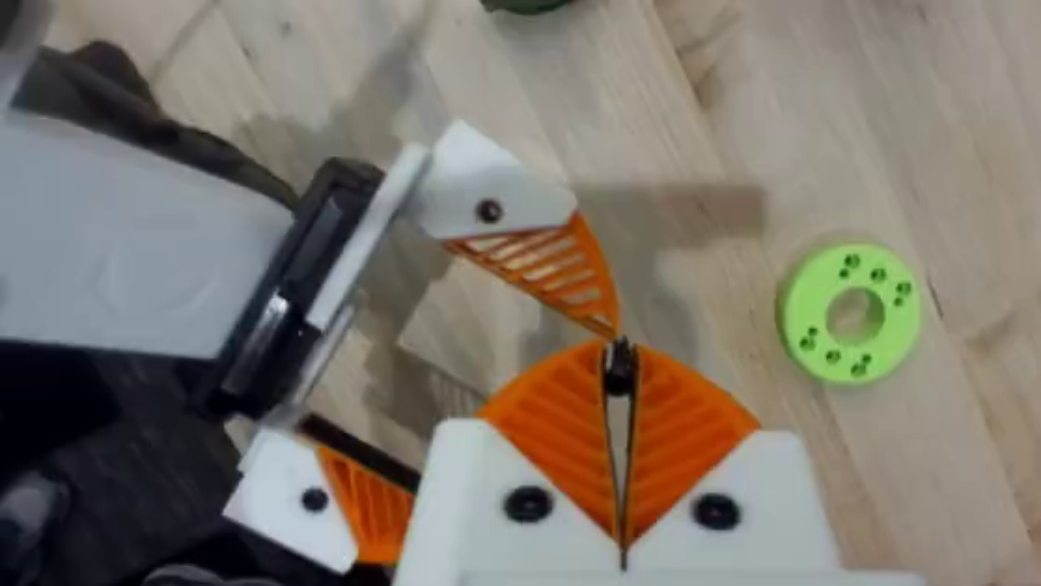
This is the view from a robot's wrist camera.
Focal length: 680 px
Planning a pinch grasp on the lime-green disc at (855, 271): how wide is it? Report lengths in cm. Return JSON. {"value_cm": 8.8}
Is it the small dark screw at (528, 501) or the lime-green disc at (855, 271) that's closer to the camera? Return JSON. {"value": "small dark screw"}
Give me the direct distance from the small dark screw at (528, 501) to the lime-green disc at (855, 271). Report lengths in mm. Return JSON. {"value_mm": 332}
